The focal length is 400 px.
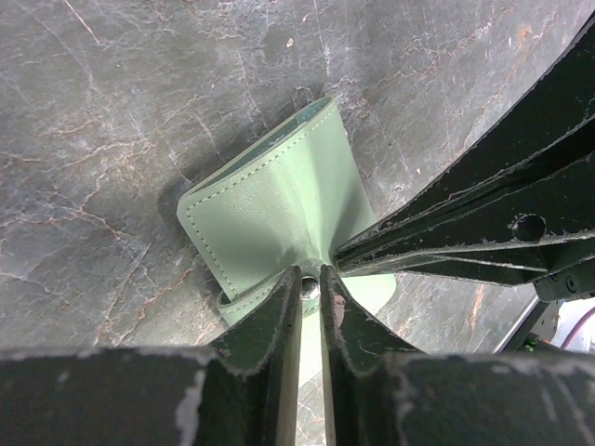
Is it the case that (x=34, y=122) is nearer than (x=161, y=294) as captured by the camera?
Yes

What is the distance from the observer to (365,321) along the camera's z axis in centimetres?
9.0

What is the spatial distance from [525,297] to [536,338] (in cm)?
5.8

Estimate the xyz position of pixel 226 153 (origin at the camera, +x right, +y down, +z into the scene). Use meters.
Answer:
(-0.025, -0.025, 0.146)

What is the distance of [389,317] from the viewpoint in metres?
0.239

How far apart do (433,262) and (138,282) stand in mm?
114

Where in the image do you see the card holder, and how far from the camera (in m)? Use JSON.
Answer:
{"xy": [276, 210], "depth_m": 0.147}

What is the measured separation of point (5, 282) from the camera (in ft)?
0.366

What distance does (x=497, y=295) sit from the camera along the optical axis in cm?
34.4

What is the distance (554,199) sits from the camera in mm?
104

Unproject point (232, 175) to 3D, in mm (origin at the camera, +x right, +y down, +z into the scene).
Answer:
(-22, -16, 137)

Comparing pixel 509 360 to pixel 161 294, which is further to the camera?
pixel 161 294

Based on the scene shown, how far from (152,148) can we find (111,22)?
36 mm

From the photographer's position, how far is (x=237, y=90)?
0.143 m

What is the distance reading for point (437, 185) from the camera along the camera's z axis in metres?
0.135

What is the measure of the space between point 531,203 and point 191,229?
0.342ft

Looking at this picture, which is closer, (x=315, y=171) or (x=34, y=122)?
(x=34, y=122)

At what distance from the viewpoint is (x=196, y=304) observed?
0.152m
